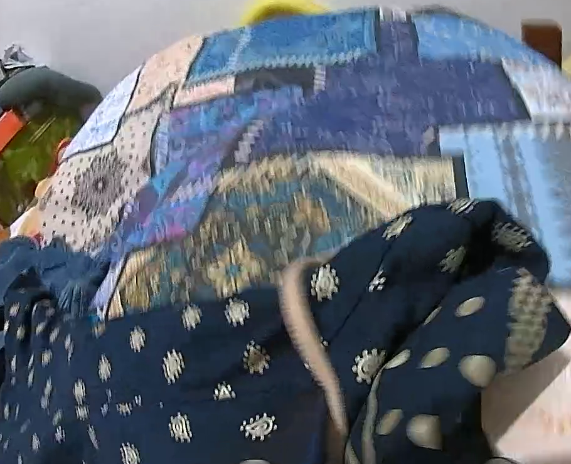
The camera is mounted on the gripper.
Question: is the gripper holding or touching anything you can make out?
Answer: can't tell, no gripper is clearly visible

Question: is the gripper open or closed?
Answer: can't tell, its jaws aren't clearly in view

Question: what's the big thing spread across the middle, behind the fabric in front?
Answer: a patchwork-patterned cloth or cover

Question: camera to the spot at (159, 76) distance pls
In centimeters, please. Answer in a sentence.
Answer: The photo places the spot at (159, 76) at a depth of 52.2 cm.

